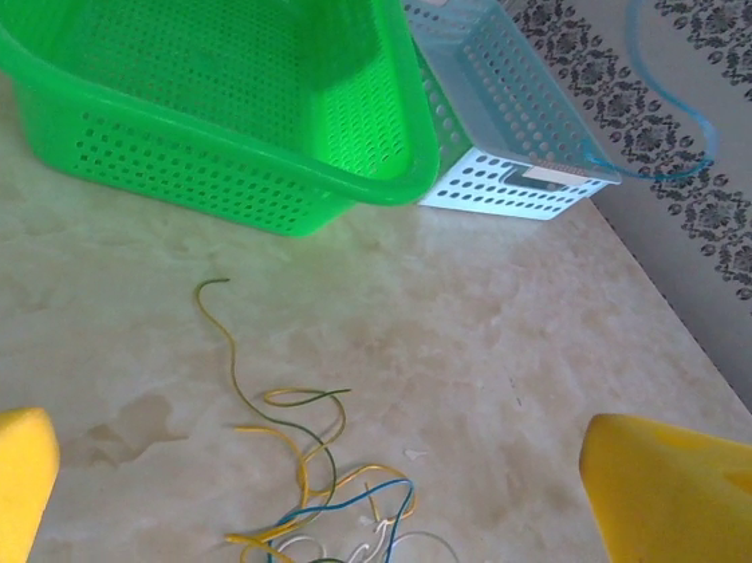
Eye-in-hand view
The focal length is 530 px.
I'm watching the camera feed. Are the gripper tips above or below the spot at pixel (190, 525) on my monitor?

above

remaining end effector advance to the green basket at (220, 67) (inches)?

14.8

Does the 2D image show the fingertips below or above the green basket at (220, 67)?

below

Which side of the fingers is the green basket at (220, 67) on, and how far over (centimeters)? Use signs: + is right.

-7.9

